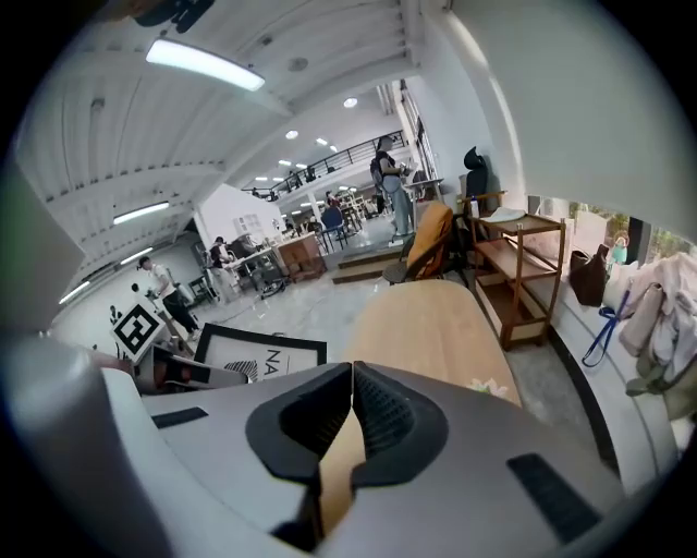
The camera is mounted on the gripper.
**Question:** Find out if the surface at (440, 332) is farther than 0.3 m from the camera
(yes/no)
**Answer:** Yes

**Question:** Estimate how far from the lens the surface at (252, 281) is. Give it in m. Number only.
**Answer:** 3.574

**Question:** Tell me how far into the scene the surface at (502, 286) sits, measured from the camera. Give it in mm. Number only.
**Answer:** 1074

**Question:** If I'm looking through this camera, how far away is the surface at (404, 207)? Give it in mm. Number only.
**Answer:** 2356

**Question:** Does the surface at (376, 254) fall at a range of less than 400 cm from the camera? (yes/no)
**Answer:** Yes

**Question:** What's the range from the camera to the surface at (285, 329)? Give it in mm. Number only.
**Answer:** 1733

